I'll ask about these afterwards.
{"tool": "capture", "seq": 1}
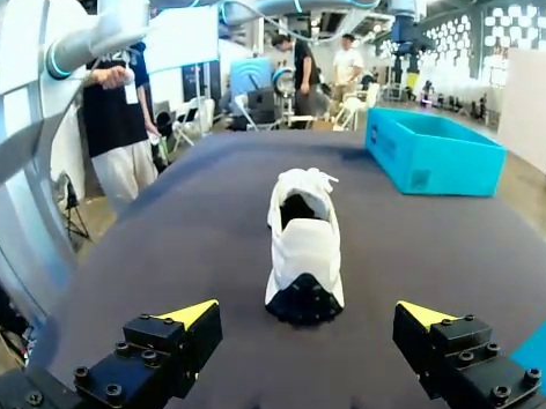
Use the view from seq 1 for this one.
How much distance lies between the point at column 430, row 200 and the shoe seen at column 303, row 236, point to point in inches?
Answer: 15.9 inches.
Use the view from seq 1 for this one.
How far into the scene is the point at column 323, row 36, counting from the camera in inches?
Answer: 232.9 inches.
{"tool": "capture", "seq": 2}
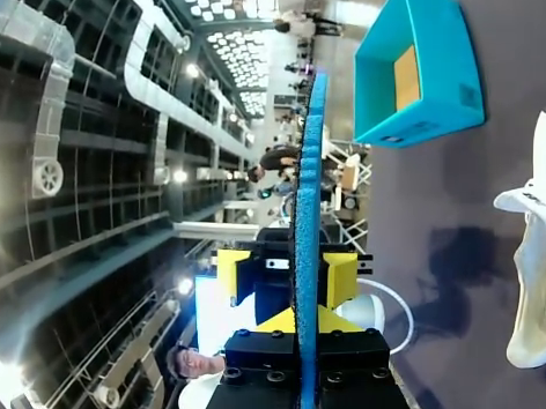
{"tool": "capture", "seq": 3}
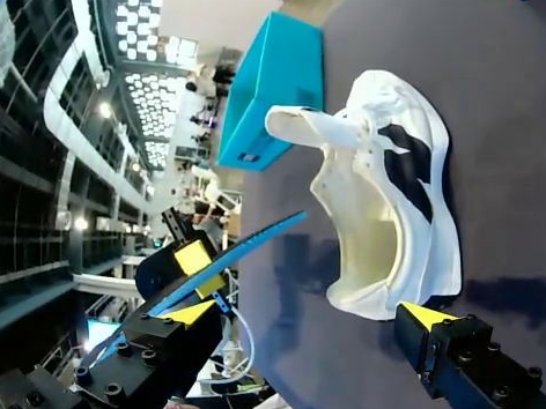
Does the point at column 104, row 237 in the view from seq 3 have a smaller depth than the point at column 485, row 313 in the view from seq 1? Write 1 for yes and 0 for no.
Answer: 0
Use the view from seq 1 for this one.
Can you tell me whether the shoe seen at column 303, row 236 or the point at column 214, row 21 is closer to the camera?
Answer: The shoe seen at column 303, row 236.
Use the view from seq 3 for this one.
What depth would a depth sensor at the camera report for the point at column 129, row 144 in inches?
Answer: 256.6 inches.
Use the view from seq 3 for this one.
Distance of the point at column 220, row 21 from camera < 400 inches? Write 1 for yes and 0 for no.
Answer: 1
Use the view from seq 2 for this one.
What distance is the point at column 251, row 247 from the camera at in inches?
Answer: 8.4 inches.
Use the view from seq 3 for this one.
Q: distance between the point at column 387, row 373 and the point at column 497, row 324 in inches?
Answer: 6.4 inches.
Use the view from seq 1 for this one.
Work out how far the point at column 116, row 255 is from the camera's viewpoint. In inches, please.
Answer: 14.6 inches.
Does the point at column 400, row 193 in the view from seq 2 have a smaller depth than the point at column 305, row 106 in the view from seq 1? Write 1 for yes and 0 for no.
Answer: 1
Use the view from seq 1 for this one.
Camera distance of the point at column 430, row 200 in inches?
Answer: 17.9 inches.
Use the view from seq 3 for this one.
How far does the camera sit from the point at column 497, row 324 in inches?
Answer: 4.8 inches.
